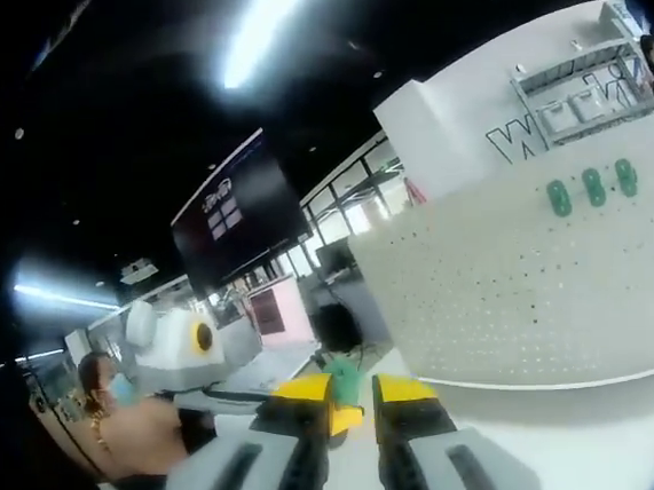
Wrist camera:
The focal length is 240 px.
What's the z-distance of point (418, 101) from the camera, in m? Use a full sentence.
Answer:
From where the picture was taken, point (418, 101) is about 2.293 m away.
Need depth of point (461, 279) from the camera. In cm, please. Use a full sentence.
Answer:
Point (461, 279) appears at a camera distance of 32.6 cm.
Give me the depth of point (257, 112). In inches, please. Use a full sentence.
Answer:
Point (257, 112) lies at roughly 87.5 in from the camera.
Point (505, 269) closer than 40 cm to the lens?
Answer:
yes
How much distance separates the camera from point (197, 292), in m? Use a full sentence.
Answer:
The camera sees point (197, 292) at a depth of 0.860 m.
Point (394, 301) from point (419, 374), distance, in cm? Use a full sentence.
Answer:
Taking depth into account, point (394, 301) and point (419, 374) are 20.3 cm apart.
